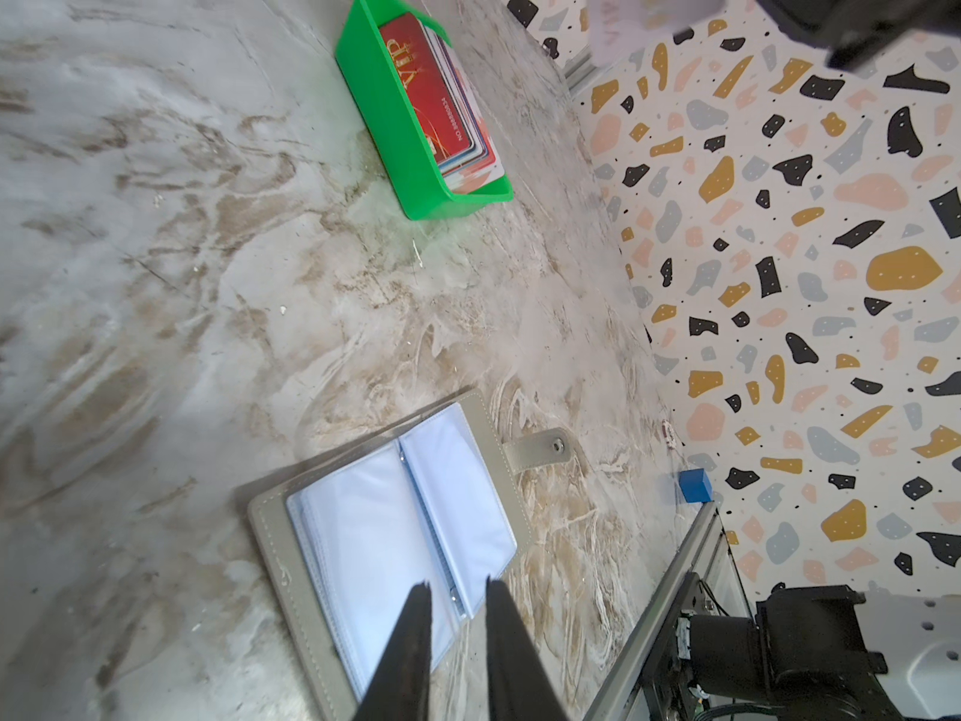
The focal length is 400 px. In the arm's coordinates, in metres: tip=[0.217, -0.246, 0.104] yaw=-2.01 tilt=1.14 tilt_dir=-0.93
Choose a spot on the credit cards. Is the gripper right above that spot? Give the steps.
Credit cards: pixel (431, 106)
Going straight down, the gripper lands at: (276, 608)
Error right in the picture ~ 0.031 m
Error up in the picture ~ 0.271 m
Picture right, in the arm's axes = (cos(yaw), sin(yaw)) = (cos(-2.01), sin(-2.01)) = (-0.425, -0.905)
Picture up, in the arm's axes = (-sin(yaw), cos(yaw)) = (0.905, -0.425)
Move = error right * picture right + error up * picture up = 0.031 * (-0.425, -0.905) + 0.271 * (0.905, -0.425) = (0.232, -0.143) m
Target = tip + move = (0.217, -0.246) + (0.232, -0.143) = (0.449, -0.389) m
Distance to move = sqrt(0.232**2 + (-0.143)**2) = 0.273 m
Lined up (within 0.02 m)? 0.273 >= 0.02, so no
